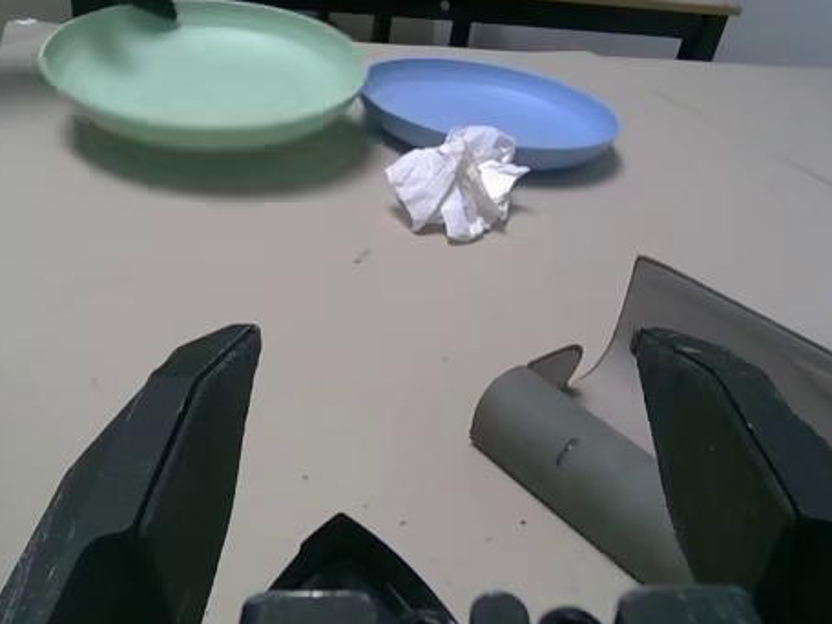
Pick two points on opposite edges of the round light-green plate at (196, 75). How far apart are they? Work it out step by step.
Actual size ≈ 19.0 cm
Edge pixels: (44, 75), (364, 75)
Size in the image = 364 - 44 = 320 px
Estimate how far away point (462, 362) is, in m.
0.283
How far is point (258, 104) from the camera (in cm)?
46.9
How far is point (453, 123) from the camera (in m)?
0.516
